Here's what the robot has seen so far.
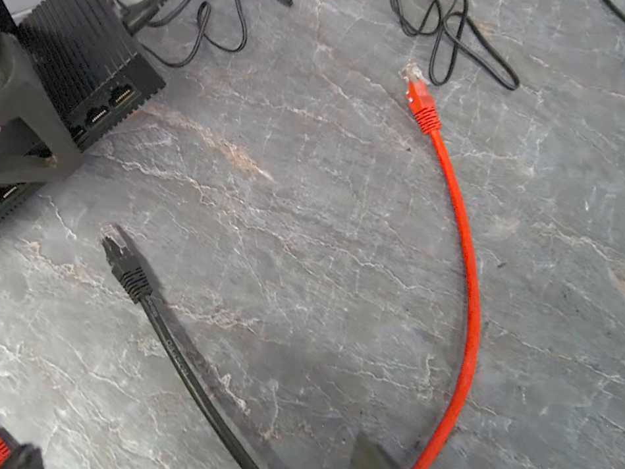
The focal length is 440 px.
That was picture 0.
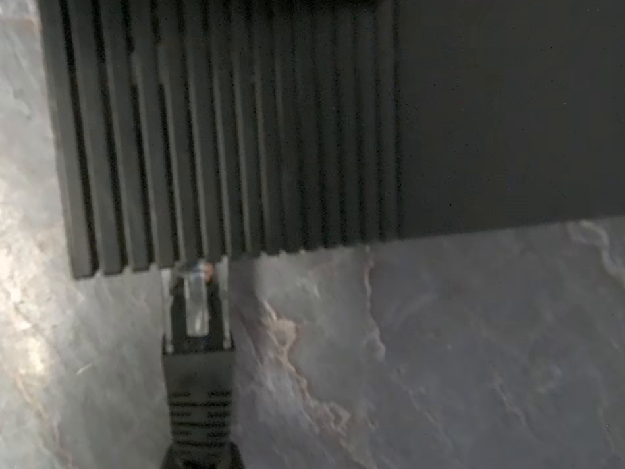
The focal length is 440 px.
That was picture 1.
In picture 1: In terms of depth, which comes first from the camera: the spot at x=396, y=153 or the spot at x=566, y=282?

The spot at x=396, y=153.

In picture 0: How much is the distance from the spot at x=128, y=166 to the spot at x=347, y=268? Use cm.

14.1 centimeters.

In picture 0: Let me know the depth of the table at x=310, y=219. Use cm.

27.4 centimeters.

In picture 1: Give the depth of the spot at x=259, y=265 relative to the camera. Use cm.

9.6 centimeters.

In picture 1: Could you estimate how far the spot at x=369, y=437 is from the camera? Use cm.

11.1 centimeters.

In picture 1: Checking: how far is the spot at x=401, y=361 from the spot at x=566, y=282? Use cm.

4.1 centimeters.

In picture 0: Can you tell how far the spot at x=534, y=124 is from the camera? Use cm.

34.3 centimeters.

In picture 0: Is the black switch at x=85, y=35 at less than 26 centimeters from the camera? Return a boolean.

True

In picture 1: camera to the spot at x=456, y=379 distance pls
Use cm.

11.5 centimeters.

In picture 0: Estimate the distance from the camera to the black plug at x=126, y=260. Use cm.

22.3 centimeters.

